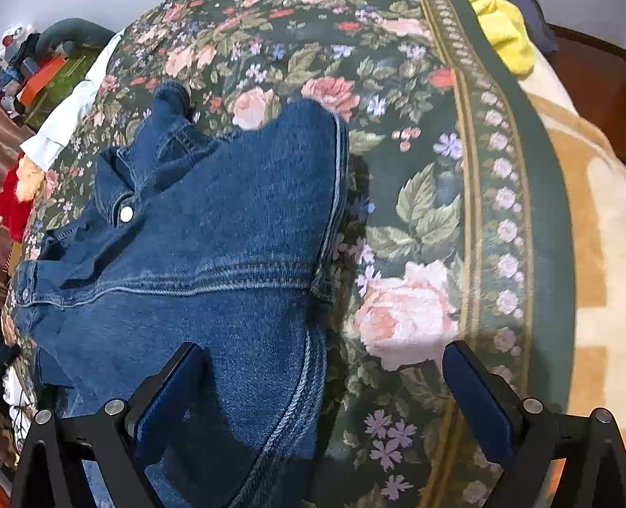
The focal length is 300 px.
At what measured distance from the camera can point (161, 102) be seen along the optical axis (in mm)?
235

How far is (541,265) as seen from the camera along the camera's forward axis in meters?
0.116

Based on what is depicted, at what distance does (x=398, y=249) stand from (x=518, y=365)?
0.088 meters

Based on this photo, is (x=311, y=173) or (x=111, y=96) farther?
(x=111, y=96)

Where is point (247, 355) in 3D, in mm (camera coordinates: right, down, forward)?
(-26, 40, 109)

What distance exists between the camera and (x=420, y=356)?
129 mm

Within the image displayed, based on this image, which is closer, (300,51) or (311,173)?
(311,173)

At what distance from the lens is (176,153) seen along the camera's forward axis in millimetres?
228

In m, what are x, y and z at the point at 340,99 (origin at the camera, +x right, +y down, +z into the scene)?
(0.020, -0.116, 0.199)

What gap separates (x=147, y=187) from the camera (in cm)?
25.9

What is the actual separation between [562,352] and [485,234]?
2.97 inches

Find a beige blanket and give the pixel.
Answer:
[608,271]

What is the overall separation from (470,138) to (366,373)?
14.6 centimetres

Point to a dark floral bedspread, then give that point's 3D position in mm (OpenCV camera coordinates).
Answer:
(421,203), at (61, -29, 157)

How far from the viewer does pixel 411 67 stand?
0.176 meters

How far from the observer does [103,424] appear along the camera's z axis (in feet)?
0.180

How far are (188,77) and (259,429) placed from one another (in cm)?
34.5

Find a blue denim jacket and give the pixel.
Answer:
[205, 242]

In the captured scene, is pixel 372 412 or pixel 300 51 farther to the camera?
pixel 300 51

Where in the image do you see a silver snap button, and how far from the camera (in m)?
[127,213], 0.278 m

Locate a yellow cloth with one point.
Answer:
(502, 26)

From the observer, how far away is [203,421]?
0.316ft
